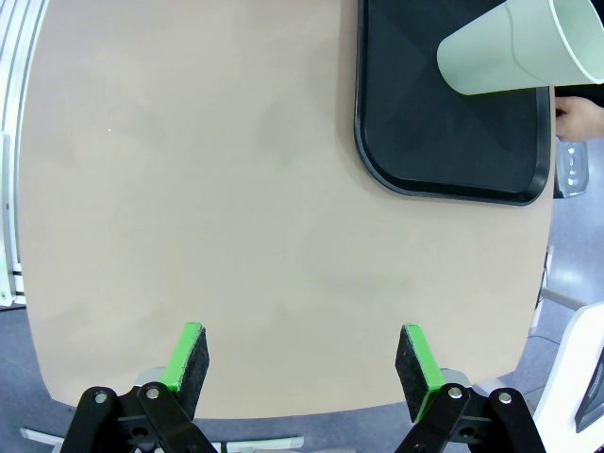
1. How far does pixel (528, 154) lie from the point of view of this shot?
0.343 m
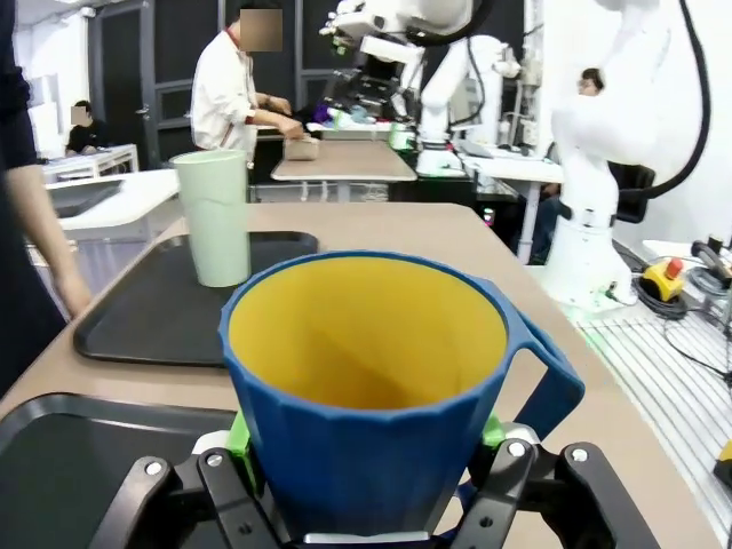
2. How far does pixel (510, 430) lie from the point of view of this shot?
0.100 m
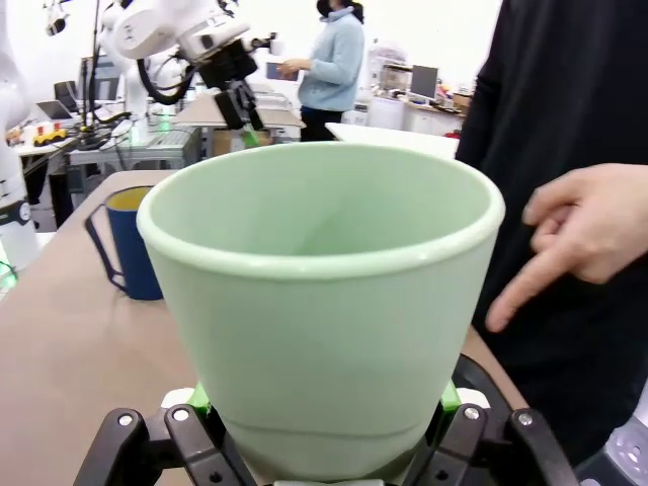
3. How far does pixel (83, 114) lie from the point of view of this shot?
1.797 m
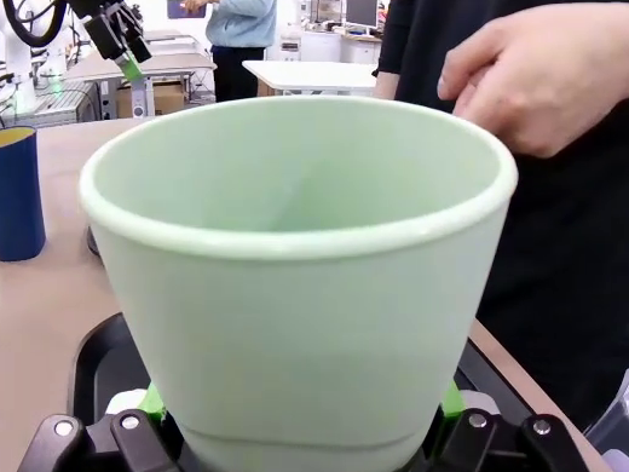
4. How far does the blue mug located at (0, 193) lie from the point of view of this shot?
0.314 m
